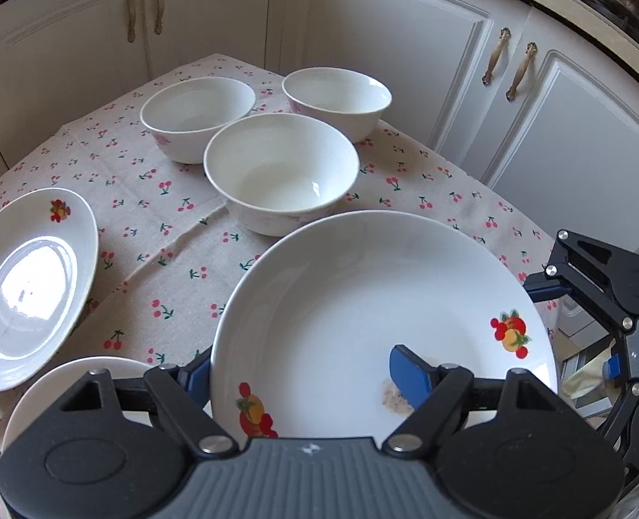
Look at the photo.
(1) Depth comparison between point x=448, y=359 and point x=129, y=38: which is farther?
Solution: point x=129, y=38
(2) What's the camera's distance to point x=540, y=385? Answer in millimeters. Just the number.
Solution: 77
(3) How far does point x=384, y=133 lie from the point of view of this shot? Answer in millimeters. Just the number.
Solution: 344
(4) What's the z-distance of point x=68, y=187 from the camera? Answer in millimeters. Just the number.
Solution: 249
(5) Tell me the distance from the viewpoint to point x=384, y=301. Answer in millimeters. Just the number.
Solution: 166
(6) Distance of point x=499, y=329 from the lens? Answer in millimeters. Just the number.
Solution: 158
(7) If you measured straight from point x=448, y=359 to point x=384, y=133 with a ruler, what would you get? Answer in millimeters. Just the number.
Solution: 272
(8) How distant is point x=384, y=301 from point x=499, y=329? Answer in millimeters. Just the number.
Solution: 70
